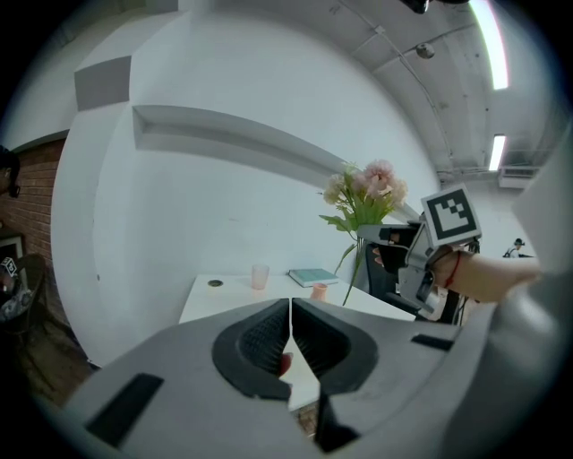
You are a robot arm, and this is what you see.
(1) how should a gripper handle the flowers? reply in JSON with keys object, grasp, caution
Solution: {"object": "flowers", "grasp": "hold by the stems with light force", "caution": "avoid squeezing or brushing the blooms"}
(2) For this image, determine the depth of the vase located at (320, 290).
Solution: 37.2cm
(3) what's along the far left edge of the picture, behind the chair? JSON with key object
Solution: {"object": "brick wall"}
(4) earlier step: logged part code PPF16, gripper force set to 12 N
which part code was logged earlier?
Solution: PPF16
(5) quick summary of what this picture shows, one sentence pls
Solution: A fisheye gripper view of a white table against a white wall, with a few items on it and a second hand-held gripper at right beside a bunch of flowers.
